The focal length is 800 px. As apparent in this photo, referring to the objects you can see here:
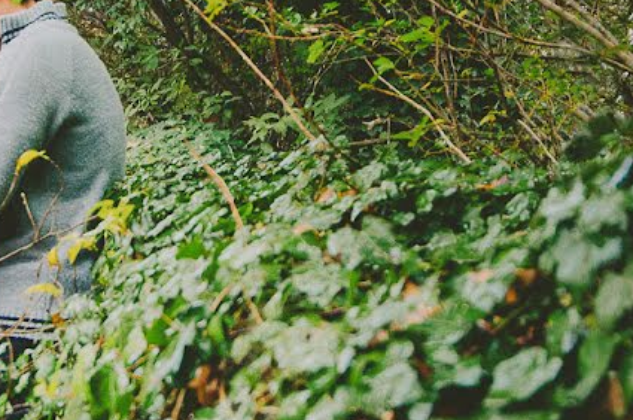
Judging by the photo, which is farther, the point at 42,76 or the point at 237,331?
the point at 42,76

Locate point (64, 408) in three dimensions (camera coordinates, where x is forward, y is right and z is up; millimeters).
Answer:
(2213, -706, -560)

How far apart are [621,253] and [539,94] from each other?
414 centimetres

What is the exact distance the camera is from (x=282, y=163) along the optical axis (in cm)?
280

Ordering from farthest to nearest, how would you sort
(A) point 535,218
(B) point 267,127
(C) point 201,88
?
(C) point 201,88
(B) point 267,127
(A) point 535,218

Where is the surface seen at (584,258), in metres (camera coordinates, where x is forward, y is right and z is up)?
(1.22, 0.42, -0.08)

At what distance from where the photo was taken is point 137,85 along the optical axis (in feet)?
28.4

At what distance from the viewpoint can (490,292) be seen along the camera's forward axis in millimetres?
1367

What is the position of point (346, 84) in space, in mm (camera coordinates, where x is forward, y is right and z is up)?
(7132, 267, 1084)

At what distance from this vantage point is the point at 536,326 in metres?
1.35

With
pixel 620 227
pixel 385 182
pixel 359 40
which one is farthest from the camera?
pixel 359 40

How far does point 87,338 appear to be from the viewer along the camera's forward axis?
2264mm

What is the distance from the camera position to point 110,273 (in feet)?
8.67

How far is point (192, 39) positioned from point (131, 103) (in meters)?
0.94

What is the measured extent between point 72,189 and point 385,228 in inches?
50.9

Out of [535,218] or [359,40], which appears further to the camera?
[359,40]

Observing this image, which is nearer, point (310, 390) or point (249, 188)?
point (310, 390)

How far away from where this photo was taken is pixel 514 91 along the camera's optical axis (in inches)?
182

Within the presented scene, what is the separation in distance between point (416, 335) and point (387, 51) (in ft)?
14.9

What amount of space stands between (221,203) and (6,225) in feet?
2.26

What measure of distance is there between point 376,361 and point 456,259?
14.9 inches

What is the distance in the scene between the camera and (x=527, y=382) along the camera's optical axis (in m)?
1.20

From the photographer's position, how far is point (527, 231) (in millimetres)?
1623
